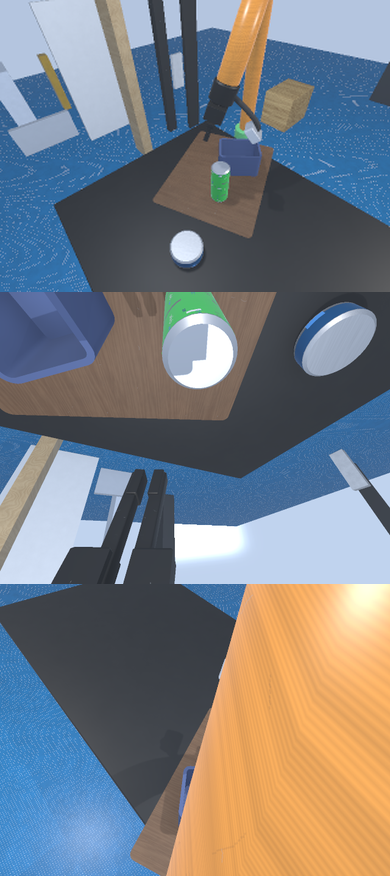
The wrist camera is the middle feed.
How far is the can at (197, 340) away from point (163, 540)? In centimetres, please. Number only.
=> 287.0
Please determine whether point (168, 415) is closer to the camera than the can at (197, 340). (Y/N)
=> N
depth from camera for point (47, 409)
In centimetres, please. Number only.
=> 30.2
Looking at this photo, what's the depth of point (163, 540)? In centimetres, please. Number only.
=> 248.3
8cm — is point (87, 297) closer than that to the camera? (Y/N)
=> N
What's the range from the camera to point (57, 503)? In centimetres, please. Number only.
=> 149.8
